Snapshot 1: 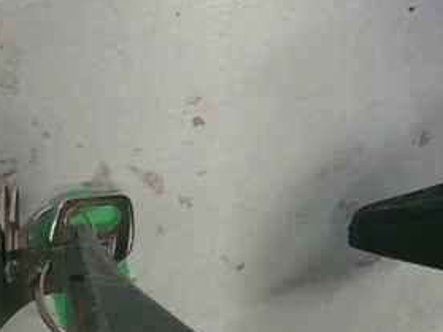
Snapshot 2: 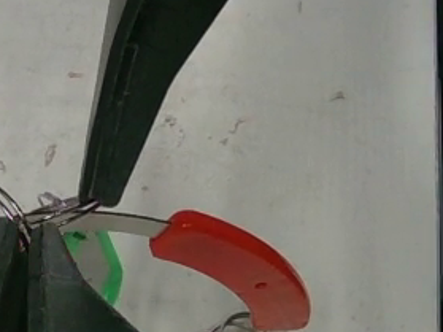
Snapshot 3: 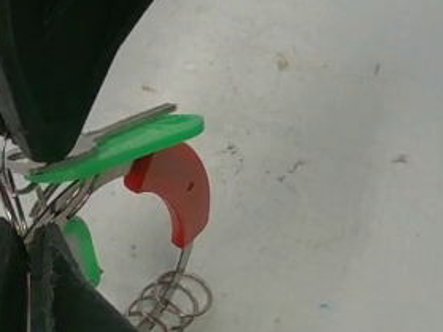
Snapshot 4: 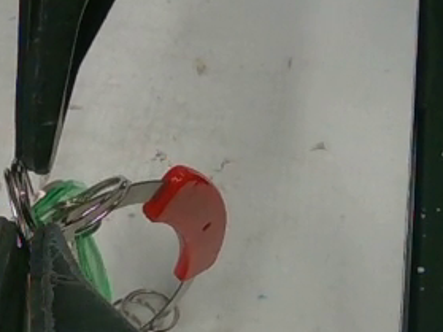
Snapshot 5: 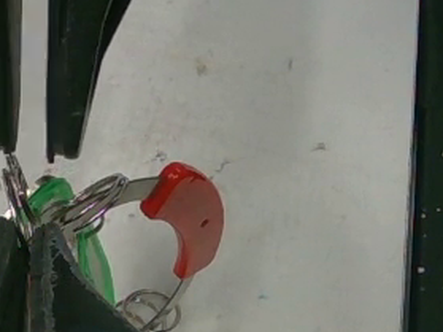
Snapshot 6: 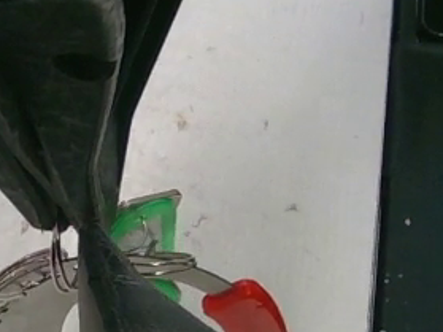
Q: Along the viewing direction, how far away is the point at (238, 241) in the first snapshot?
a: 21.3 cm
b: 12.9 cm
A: a: 21.3 cm
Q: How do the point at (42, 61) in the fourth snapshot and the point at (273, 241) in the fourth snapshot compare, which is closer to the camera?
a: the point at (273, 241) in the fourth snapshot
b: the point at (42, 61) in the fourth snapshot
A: b: the point at (42, 61) in the fourth snapshot
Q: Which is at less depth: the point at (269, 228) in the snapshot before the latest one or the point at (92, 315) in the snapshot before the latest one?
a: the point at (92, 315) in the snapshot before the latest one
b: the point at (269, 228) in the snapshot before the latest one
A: a: the point at (92, 315) in the snapshot before the latest one
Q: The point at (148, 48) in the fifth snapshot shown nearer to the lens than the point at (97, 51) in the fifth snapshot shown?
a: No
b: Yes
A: a: No
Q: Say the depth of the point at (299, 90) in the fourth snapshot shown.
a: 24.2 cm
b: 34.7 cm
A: b: 34.7 cm
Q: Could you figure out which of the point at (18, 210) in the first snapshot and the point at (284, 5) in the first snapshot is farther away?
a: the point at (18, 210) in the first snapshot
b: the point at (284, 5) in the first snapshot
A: b: the point at (284, 5) in the first snapshot
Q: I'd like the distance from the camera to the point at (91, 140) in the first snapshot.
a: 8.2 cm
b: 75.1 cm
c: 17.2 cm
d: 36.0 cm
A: c: 17.2 cm
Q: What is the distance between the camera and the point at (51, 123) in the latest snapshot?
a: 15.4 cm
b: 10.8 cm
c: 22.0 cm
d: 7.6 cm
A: b: 10.8 cm
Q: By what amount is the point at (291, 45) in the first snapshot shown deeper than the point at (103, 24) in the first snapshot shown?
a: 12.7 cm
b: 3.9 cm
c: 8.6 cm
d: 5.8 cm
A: b: 3.9 cm
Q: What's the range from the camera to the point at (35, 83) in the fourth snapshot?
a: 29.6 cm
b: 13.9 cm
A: b: 13.9 cm
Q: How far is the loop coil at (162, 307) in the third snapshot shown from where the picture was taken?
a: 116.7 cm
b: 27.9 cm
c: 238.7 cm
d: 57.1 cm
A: b: 27.9 cm
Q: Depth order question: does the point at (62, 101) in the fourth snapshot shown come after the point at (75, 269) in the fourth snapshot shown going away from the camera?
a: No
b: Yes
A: b: Yes
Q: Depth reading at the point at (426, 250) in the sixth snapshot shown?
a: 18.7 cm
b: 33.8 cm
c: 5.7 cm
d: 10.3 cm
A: b: 33.8 cm
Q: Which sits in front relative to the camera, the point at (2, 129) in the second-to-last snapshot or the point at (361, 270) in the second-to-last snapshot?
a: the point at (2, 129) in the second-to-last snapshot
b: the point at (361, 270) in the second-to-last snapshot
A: a: the point at (2, 129) in the second-to-last snapshot
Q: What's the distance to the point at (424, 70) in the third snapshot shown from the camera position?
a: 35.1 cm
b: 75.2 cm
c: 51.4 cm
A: a: 35.1 cm
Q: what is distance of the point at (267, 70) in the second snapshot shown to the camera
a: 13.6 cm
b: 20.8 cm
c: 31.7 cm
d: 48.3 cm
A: c: 31.7 cm
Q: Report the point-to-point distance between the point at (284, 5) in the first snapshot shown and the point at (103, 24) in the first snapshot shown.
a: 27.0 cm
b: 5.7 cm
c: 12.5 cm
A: b: 5.7 cm
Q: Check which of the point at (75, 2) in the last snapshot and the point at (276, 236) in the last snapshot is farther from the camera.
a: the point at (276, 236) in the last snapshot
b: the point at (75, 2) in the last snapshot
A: a: the point at (276, 236) in the last snapshot
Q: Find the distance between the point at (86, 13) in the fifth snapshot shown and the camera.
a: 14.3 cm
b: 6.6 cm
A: a: 14.3 cm
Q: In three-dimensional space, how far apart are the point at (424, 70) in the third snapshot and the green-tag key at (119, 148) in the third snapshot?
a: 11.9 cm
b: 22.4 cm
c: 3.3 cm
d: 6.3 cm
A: b: 22.4 cm
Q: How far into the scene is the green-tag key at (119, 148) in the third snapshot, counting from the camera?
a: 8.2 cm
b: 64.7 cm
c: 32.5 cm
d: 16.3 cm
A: d: 16.3 cm
